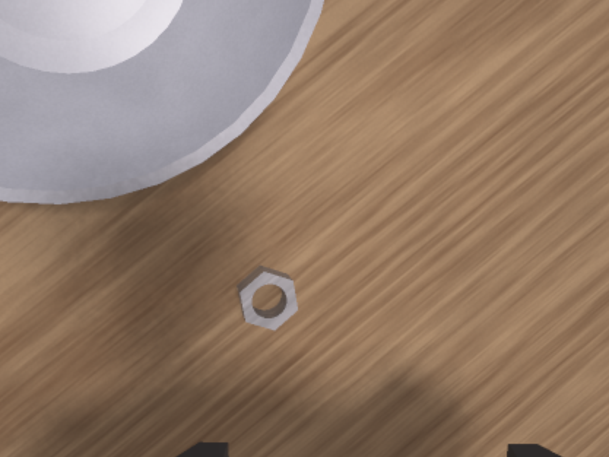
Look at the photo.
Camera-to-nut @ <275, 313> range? 202 mm.
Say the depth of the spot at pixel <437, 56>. 204 mm.
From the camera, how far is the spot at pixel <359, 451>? 223 mm.
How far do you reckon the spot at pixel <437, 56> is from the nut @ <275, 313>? 92 mm.
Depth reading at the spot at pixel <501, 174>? 216 mm.
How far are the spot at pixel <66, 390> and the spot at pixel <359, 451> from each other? 96 mm.
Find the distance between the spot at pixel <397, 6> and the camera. 199 mm.
